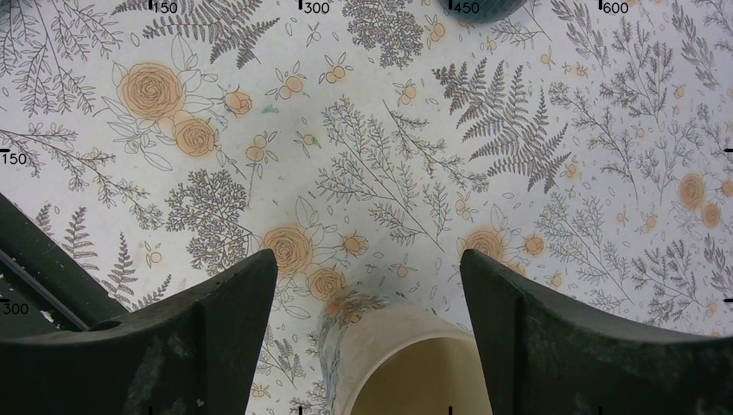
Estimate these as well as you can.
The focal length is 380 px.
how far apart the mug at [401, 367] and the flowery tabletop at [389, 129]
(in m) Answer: About 0.193 m
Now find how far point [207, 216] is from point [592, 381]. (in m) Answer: About 0.263 m
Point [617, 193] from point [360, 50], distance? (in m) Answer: About 0.291 m
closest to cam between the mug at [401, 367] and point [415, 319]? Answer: Point [415, 319]
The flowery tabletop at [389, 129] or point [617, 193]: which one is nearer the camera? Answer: The flowery tabletop at [389, 129]
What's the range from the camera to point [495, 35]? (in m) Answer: About 0.329 m
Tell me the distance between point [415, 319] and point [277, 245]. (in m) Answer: About 0.135 m
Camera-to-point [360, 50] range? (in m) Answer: About 0.297 m
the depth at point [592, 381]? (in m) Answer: About 0.062 m
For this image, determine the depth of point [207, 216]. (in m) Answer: About 0.273 m
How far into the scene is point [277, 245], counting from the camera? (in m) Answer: About 0.287 m
